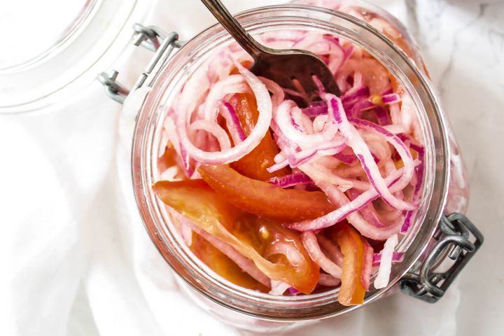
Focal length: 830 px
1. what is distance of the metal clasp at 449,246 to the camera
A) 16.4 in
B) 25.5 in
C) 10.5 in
C
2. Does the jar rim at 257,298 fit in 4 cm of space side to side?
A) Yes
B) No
B
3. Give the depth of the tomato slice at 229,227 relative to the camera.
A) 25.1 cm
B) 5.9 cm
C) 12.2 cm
A
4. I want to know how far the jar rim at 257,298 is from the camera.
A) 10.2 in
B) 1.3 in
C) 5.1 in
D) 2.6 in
A
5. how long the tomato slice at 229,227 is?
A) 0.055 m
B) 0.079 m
A
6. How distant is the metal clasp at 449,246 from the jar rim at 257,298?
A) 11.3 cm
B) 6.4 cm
B
